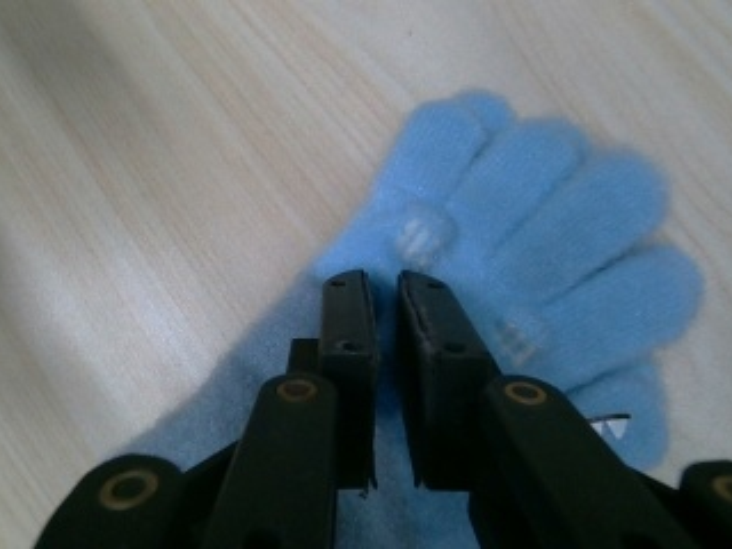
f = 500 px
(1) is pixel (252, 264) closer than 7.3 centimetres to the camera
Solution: No.
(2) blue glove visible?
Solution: Yes.
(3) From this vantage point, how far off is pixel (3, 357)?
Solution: 12.8 centimetres.
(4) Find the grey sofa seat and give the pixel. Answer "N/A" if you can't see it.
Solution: N/A
